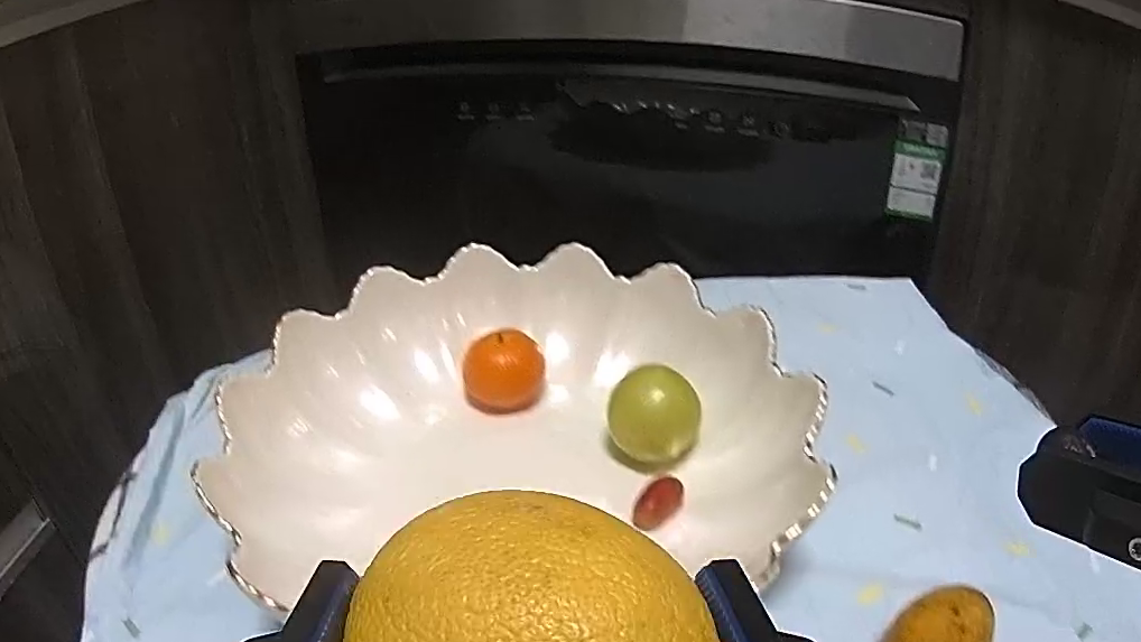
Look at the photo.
(1) Would the green plum make it through a 0.02 m-wide passage?
Solution: no
(2) Can you measure the red date located at 661,496 to the green plum located at 656,410? Reply in plain English.
Solution: Straight-line distance, the red date located at 661,496 to the green plum located at 656,410: 0.042 m.
(3) How far into the scene is the red date, counting from the camera? Reply in plain English.
Solution: In camera coordinates, the red date has a depth of 0.314 m.
